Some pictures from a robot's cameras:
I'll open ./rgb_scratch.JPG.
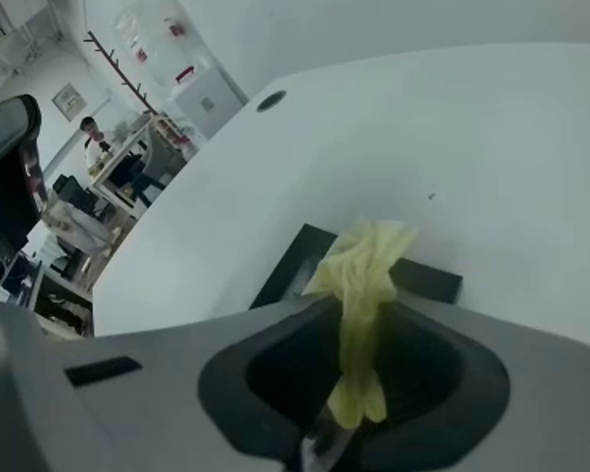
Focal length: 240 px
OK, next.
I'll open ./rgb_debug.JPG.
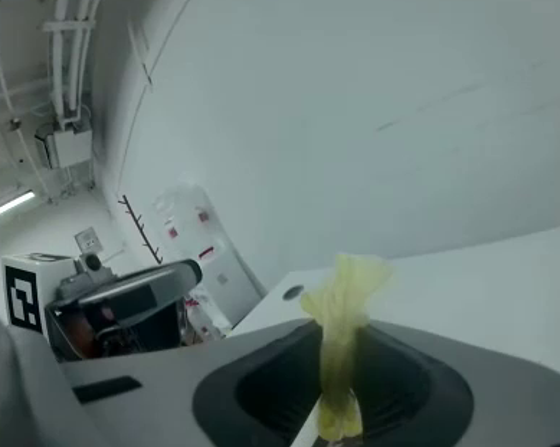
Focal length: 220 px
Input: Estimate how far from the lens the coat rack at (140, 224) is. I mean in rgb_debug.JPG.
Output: 89.8 in
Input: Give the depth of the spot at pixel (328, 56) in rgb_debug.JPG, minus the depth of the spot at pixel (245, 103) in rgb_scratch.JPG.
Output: -24.5 in
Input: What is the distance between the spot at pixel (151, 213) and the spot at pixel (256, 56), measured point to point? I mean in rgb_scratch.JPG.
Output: 30.6 in
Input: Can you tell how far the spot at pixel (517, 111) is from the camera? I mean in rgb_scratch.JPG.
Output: 5.0 in
